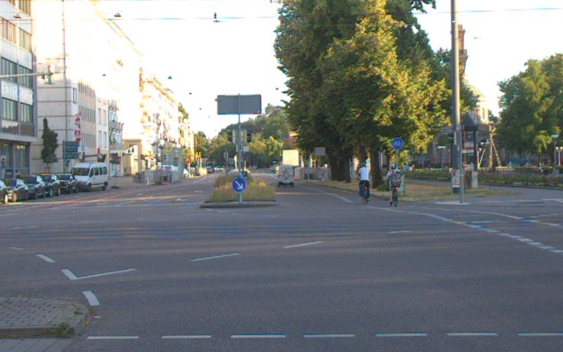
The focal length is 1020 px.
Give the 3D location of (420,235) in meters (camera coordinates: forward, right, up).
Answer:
(21.87, 2.98, -1.21)

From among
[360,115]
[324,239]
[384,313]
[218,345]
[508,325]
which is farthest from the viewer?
[360,115]

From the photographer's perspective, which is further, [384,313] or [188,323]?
[384,313]

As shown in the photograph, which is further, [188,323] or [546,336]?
[188,323]

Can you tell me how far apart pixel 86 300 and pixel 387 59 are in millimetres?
46919

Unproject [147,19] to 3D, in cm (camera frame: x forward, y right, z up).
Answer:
(2636, -348, 385)

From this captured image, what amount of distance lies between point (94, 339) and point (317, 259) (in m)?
7.93

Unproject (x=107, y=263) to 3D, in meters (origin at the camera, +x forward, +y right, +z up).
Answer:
(16.77, -2.85, -1.38)

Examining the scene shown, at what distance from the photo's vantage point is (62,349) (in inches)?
358

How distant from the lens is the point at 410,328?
404 inches

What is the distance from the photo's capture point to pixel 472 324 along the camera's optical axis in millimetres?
10545

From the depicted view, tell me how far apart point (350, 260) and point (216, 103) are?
2957cm

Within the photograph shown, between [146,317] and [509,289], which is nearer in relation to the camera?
[146,317]

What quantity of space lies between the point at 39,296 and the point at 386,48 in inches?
1893

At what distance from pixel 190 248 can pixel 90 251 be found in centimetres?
191

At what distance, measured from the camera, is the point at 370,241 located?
20.7 m

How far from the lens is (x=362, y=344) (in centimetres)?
938

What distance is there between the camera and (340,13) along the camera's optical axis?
222 feet

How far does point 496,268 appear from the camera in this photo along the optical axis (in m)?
15.9

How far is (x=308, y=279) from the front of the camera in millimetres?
14763

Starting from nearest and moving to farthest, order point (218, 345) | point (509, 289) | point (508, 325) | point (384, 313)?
point (218, 345)
point (508, 325)
point (384, 313)
point (509, 289)

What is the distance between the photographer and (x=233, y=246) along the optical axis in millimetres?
19809

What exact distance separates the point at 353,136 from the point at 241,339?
64.2 m
